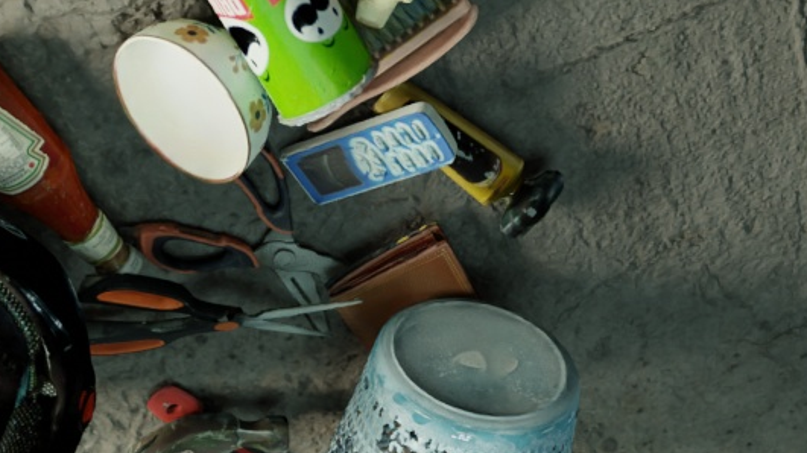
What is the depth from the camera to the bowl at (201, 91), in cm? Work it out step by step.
Edges: (147, 27), (240, 176)
True size across the line of sight ≈ 11.5 cm
Apparent size = sqrt((240 - 147)^2 + (176 - 27)^2) = 176 px
Focal length ≈ 1390 px
Distance from the camera = focal length * true size / apparent size = 1390 * 11.5 / 176 = 90.8 cm
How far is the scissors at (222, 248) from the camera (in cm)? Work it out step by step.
Edges: (234, 178), (325, 334)
True size across the line of sight ≈ 13.5 cm
Apparent size = sqrt((325 - 234)^2 + (334 - 178)^2) = 181 px
Distance from the camera = focal length * true size / apparent size = 1390 * 13.5 / 181 = 103.7 cm
